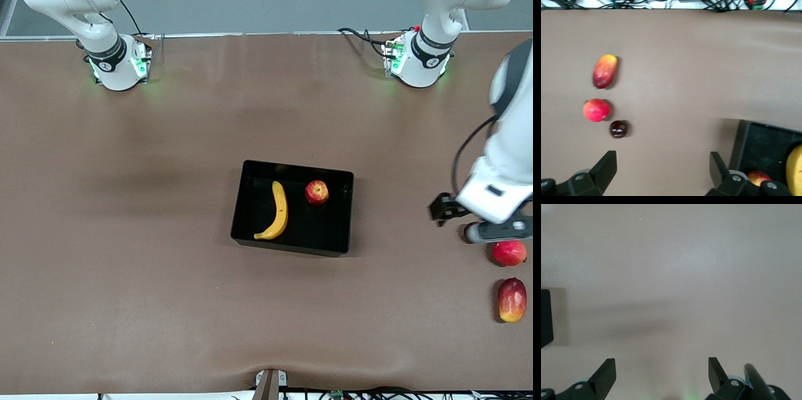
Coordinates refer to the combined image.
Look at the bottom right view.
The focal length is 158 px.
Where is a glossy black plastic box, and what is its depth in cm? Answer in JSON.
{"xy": [545, 319], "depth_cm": 61.5}
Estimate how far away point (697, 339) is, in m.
0.663
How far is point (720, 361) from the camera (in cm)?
67.6
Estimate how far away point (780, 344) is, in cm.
66.4
